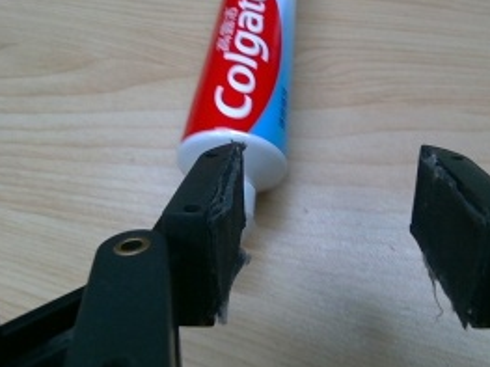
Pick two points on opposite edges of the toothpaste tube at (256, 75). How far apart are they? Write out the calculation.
Actual size ≈ 3.2 cm
Opposite edges: (205, 62), (290, 84)
Size in pixels = sqrt((290 - 205)^2 + (84 - 62)^2) = 88 px
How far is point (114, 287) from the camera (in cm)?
5.8
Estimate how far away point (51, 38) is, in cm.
21.1
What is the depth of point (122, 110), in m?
0.181
